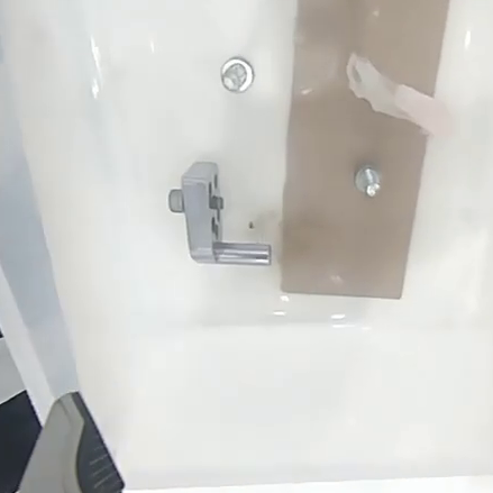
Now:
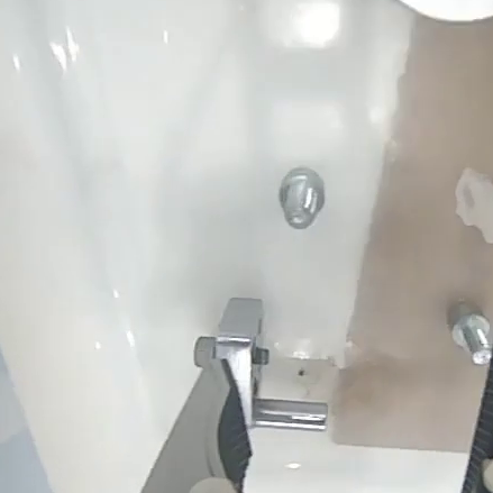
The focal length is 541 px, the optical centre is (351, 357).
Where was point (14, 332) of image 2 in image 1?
[49, 198]
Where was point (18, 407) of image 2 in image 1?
[47, 263]
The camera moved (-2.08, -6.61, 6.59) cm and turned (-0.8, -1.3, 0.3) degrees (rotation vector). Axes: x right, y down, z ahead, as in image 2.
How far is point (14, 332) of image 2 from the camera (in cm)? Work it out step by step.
Same point in image 1: (49, 198)
Lens distortion: too large to triangulate
Estimated depth ≈ 17.0 cm
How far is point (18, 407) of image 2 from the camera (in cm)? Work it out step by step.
Same point in image 1: (47, 263)
Lens distortion: too large to triangulate
Estimated depth ≈ 18.8 cm
